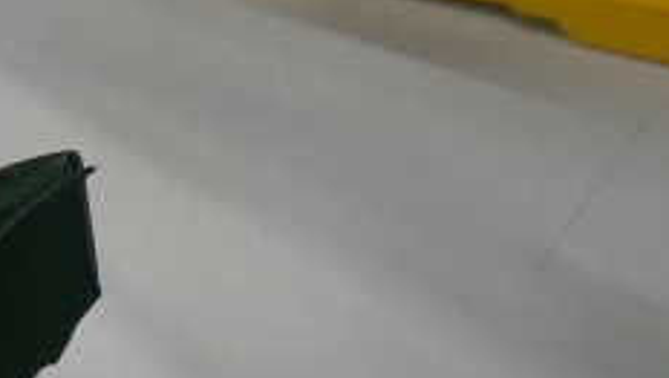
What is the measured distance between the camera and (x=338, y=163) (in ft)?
0.71

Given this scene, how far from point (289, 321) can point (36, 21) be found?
26.2 centimetres

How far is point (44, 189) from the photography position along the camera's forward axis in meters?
0.08

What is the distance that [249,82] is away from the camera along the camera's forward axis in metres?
0.27

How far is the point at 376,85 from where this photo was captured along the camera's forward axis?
0.25 m

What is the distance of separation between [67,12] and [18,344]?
0.32 m

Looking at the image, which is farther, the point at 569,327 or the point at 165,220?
the point at 165,220

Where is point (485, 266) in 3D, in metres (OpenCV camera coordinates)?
(0.042, 0.022, 0.176)

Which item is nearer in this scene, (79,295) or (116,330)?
(79,295)

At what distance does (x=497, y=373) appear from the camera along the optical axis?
0.500 feet

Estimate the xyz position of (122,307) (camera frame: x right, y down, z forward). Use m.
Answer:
(-0.061, 0.034, 0.184)

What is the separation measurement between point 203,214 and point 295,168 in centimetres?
3.5

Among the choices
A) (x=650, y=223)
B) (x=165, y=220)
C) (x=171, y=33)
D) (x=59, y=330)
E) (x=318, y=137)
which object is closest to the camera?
(x=59, y=330)

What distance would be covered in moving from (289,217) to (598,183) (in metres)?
0.10

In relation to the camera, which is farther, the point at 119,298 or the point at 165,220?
the point at 165,220

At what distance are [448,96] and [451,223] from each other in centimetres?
6.6

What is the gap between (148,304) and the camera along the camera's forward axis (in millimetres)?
183

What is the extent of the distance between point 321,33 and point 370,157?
0.309 feet

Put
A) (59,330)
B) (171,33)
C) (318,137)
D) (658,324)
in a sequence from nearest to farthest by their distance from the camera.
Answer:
(59,330), (658,324), (318,137), (171,33)

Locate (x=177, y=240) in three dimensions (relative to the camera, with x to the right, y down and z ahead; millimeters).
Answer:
(-50, 16, 201)

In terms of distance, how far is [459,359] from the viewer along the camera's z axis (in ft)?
0.51

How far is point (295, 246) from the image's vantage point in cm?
19.2

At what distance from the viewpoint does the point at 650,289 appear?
0.16m
